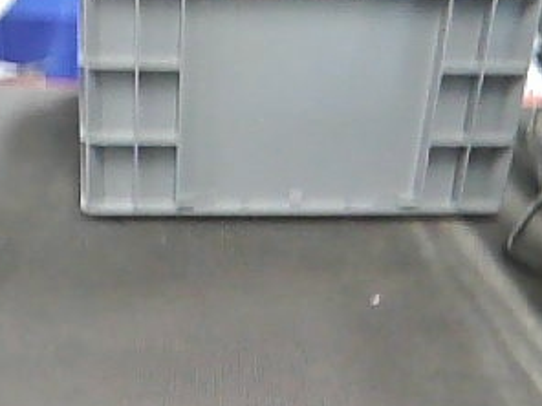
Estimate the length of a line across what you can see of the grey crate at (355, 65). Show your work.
Actual span ≈ 37.4 cm
Opposite edges: (83, 65), (526, 65)
Apparent span = 526 − 83 = 443 px
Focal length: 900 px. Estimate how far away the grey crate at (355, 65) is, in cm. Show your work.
Distance from the camera = focal length × actual span ÷ apparent span = 900 × 37.4 ÷ 443 = 76.0 cm
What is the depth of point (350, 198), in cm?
82.2
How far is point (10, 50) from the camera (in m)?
1.594
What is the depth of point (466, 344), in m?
0.606
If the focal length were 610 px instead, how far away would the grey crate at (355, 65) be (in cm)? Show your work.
Distance from the camera = focal length × actual span ÷ apparent span = 610 × 37.4 ÷ 443 = 51.5 cm
